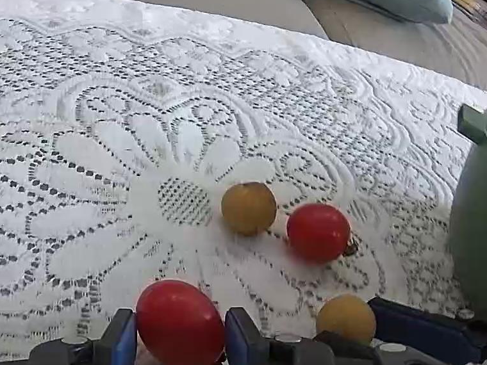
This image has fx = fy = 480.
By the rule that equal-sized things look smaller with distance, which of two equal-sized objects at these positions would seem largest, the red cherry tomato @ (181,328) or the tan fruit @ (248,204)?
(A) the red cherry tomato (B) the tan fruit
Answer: A
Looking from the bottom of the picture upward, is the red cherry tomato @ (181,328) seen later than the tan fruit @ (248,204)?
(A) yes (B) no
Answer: B
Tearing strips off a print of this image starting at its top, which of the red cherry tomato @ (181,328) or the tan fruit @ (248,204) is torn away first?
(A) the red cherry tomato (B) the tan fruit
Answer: B
